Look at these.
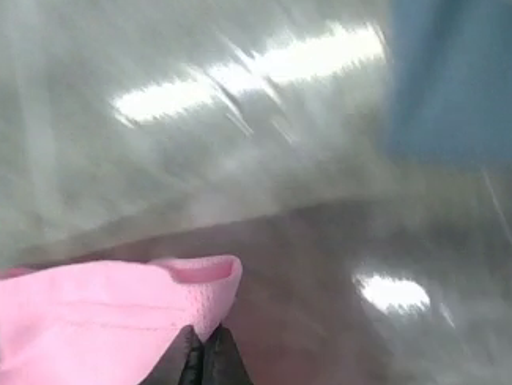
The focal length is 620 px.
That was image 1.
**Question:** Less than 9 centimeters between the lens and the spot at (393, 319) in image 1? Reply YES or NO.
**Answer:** NO

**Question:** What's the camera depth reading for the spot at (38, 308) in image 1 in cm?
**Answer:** 22.0

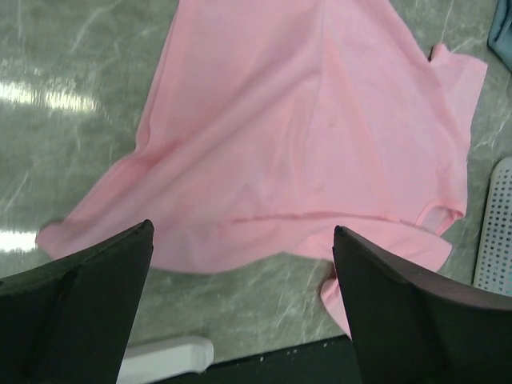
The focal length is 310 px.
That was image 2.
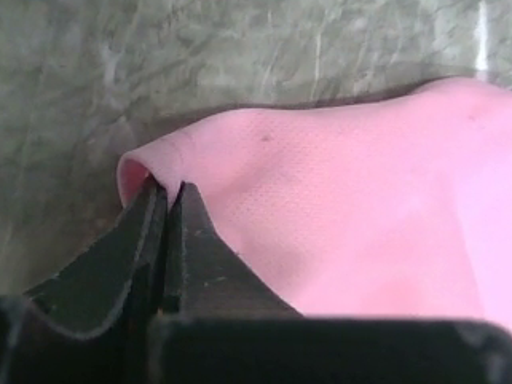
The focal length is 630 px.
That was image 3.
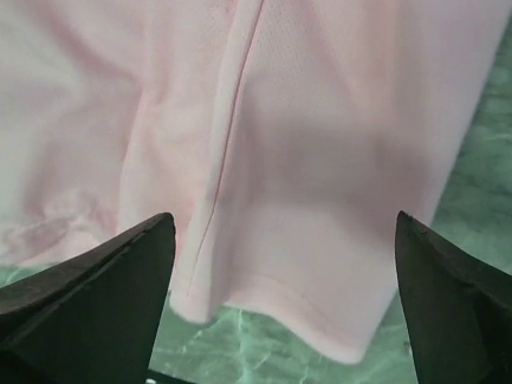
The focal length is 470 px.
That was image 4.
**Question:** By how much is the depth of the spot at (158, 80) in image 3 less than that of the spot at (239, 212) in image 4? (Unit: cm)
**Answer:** 2.5

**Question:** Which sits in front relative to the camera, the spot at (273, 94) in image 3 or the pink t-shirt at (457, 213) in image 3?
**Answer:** spot at (273, 94) in image 3

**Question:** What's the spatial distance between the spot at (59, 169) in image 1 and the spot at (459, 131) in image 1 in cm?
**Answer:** 12.9

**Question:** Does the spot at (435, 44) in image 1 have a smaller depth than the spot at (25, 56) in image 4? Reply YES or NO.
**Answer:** YES

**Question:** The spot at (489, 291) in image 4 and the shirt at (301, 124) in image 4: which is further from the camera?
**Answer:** shirt at (301, 124) in image 4

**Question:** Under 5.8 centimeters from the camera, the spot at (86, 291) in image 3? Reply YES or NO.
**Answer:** NO

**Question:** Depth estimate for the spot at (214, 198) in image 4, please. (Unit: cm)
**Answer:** 17.7

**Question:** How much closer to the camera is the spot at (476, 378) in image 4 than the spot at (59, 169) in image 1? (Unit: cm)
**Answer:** 12.5

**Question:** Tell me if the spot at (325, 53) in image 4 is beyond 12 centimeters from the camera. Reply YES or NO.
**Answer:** YES

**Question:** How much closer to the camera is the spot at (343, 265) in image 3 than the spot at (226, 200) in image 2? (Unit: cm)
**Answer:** 13.9

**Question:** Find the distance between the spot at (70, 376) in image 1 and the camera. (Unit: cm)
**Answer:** 21.7

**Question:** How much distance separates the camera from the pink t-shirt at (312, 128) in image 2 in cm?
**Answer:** 38.0

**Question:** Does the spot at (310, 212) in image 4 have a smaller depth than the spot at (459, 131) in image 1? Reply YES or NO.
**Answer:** NO

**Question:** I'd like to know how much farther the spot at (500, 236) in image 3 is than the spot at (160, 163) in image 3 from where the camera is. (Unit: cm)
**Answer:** 8.0

